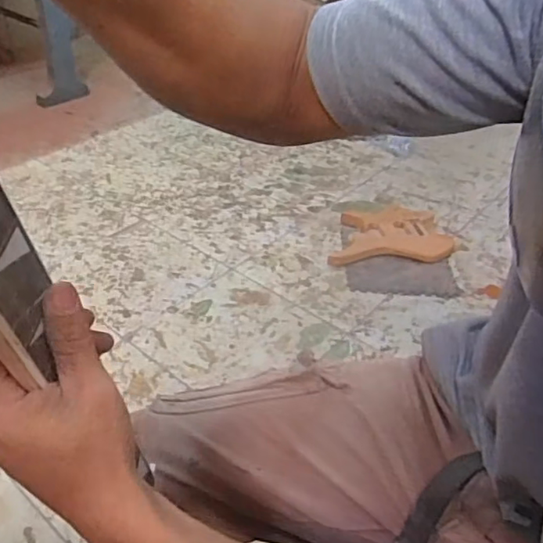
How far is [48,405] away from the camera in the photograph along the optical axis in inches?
11.45

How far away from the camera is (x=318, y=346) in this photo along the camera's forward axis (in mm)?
1430

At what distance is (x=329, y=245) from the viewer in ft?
5.733

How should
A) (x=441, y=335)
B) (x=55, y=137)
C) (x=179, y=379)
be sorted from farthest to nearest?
1. (x=55, y=137)
2. (x=179, y=379)
3. (x=441, y=335)

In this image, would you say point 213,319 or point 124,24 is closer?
point 124,24

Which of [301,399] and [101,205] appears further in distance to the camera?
[101,205]

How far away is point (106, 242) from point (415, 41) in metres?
1.545

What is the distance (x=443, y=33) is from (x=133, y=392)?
114.2 centimetres

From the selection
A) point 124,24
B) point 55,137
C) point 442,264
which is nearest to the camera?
point 124,24

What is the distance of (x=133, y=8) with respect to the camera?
0.265 m

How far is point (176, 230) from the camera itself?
1.800 m

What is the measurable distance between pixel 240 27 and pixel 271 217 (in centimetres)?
158.0

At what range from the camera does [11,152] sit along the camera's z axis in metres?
2.110

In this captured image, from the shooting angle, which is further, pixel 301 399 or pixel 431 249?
pixel 431 249

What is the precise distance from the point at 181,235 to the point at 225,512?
50.48 inches

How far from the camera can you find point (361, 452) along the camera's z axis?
0.544m

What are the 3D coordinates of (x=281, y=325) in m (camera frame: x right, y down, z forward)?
(0.024, 0.140, 1.477)

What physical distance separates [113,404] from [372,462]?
0.314 metres

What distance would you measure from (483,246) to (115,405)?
1.683 m

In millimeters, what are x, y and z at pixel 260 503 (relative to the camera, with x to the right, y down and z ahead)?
(-11, 226, 560)

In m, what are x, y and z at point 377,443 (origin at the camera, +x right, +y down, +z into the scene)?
(0.098, 0.160, 0.545)

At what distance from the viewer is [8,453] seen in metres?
0.285

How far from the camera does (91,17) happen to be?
0.261 m
